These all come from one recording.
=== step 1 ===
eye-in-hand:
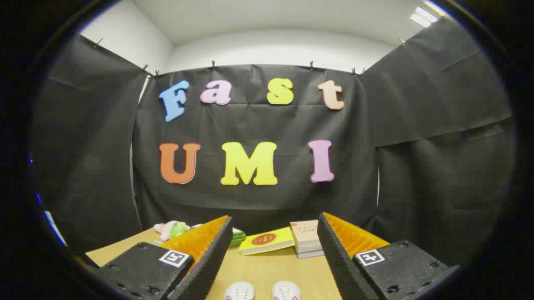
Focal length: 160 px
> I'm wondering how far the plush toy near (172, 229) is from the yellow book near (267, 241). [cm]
49.5 cm
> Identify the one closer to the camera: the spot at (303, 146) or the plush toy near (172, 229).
the plush toy near (172, 229)
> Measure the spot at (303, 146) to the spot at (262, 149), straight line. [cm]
25.2 cm
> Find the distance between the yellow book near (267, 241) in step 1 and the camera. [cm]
66.5 cm
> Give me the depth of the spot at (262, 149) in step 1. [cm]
100.5 cm
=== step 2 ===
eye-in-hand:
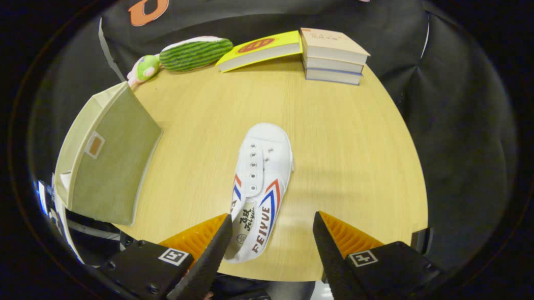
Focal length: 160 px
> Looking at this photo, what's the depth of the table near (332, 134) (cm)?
30.6 cm
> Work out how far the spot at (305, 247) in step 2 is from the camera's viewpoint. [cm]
19.7 cm
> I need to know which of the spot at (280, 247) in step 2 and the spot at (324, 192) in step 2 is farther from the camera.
the spot at (324, 192) in step 2
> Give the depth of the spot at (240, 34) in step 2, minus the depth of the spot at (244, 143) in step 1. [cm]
-47.1 cm
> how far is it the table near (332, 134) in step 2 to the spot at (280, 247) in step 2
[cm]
25.3 cm
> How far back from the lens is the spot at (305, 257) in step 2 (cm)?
18.7 cm
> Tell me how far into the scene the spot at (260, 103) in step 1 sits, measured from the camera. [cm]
105.2 cm
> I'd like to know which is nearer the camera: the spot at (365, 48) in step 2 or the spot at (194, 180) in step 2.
the spot at (194, 180) in step 2
